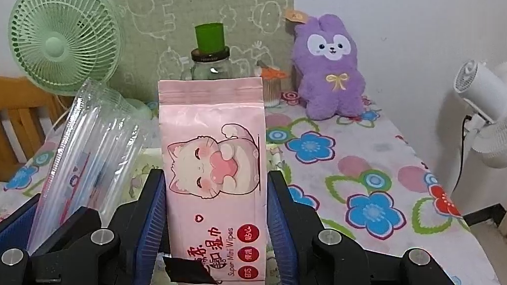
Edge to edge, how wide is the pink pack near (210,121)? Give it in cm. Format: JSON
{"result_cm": 3.7}
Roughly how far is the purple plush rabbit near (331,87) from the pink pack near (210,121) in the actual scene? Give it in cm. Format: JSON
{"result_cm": 48.7}
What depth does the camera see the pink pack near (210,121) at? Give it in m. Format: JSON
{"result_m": 0.110}
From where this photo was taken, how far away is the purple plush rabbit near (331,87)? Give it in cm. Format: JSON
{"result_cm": 54.3}
